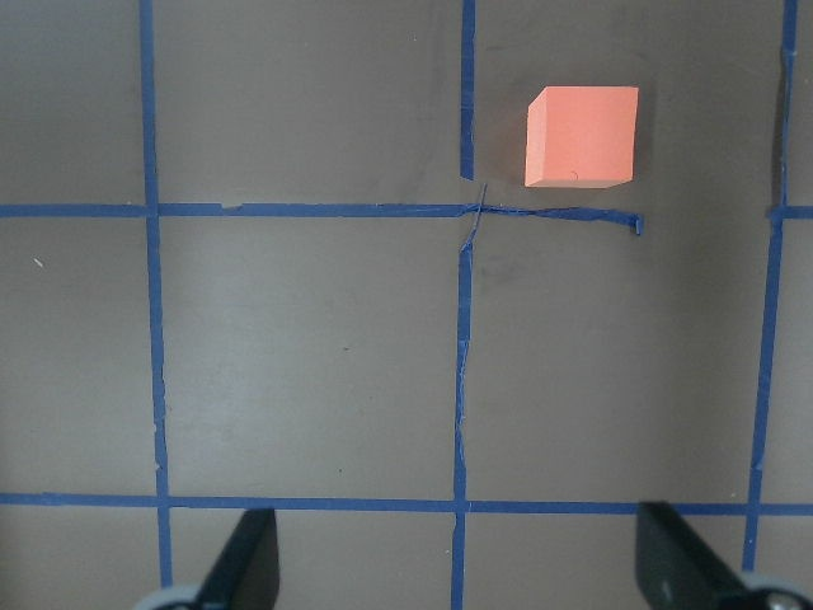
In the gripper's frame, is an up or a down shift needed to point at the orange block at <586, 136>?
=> In the gripper's own frame, pointing straight at the orange block at <586, 136> requires the gripper to move up.
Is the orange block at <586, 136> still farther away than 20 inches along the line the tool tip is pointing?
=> No
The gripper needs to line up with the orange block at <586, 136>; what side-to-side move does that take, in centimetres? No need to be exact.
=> 10 centimetres to the right to line up with the orange block at <586, 136>.
